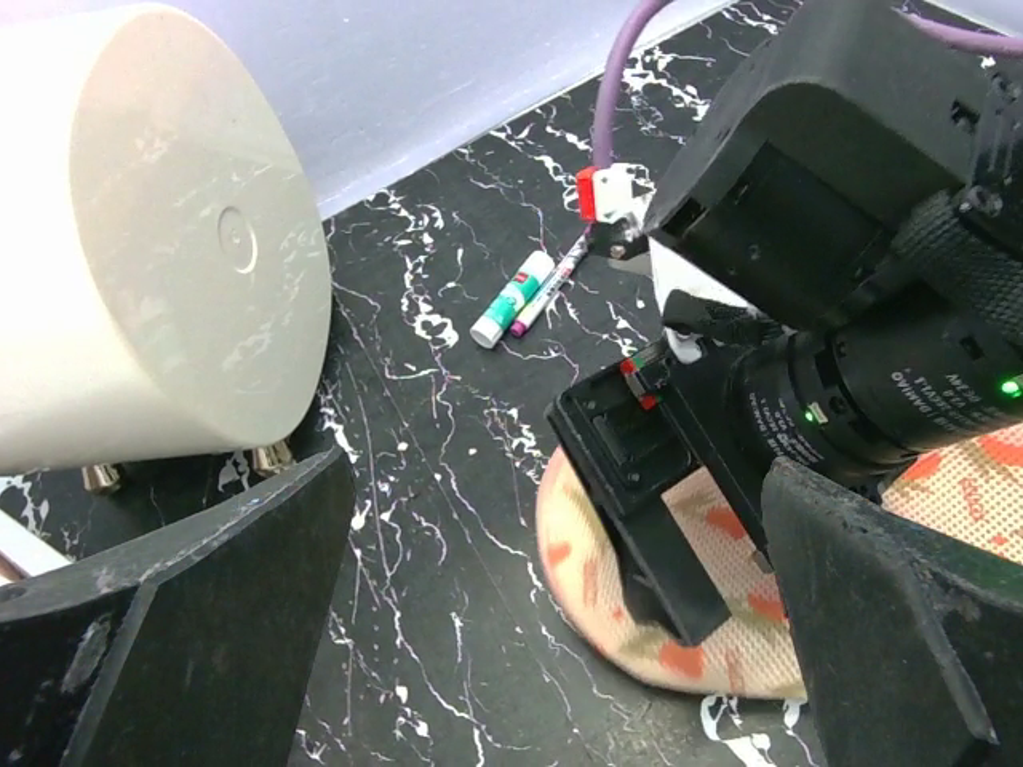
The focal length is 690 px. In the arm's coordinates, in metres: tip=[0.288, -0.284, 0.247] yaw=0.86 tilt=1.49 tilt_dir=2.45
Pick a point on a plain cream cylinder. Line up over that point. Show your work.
Plain cream cylinder: at (115, 264)
Going straight down, the gripper lands at: (636, 701)
Error right in the image ≈ -0.202 m
Error up in the image ≈ 0.141 m
Image right, in the arm's axes = (cos(yaw), sin(yaw)) = (cos(0.86), sin(0.86)) = (0.652, 0.758)
Image up, in the arm's axes = (-sin(yaw), cos(yaw)) = (-0.758, 0.652)
Move = error right · image right + error up · image up = -0.202 · (0.652, 0.758) + 0.141 · (-0.758, 0.652) = (-0.239, -0.061) m
Target = tip + move = (0.288, -0.284) + (-0.239, -0.061) = (0.049, -0.345) m
Distance to move = √((-0.239)² + (-0.061)²) = 0.247 m
Already lined up (within 0.02 m)? 0.247 ≥ 0.02, so no
